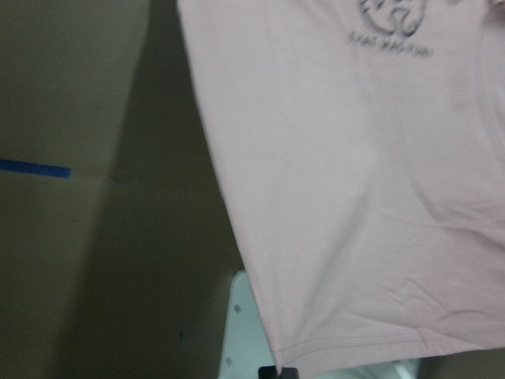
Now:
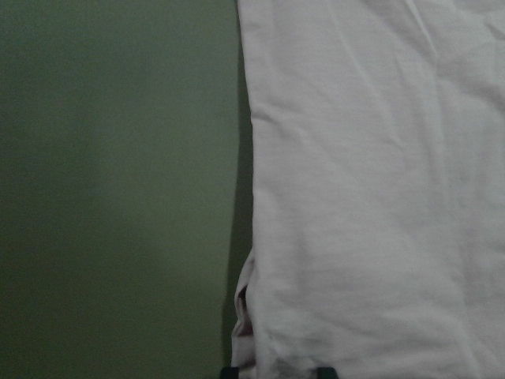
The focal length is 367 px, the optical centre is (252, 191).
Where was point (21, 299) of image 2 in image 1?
[45, 13]
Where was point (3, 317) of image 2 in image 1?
[36, 20]
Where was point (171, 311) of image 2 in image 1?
[119, 31]
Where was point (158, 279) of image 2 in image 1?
[114, 16]
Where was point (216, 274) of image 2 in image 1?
[142, 18]
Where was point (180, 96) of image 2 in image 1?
out of view
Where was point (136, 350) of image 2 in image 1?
[102, 46]
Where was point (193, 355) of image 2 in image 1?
[129, 53]
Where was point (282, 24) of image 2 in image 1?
out of view
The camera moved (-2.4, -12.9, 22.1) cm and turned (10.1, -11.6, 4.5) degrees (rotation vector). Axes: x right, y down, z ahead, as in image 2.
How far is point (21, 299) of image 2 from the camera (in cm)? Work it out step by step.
In image 1: (45, 13)
Lens distortion: small
Corrected for the turn = (45, 13) rotated by (-10.1, 11.6, -4.5) degrees = (134, 110)
Disparity in y = 110 - 299 = -189 px
Pixels from centre = 110 - 191 = -81 px
Depth = (focal length * move down - pixels from centre * move ahead) / disparity = (367 * (-12.9) - (-81) * 22.1) / (-189) = (-4734.3 - (-1790.1)) / (-189) = -2944.2 / (-189) = 15.6 cm
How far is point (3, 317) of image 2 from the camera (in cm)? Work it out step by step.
In image 1: (36, 20)
Lens distortion: small
Corrected for the turn = (36, 20) rotated by (-10.1, 11.6, -4.5) degrees = (127, 117)
Disparity in y = 117 - 317 = -200 px
Pixels from centre = 117 - 191 = -74 px
Depth = (focal length * move down - pixels from centre * move ahead) / disparity = (367 * (-12.9) - (-74) * 22.1) / (-200) = (-4734.3 - (-1635.4)) / (-200) = -3098.9 / (-200) = 15.5 cm
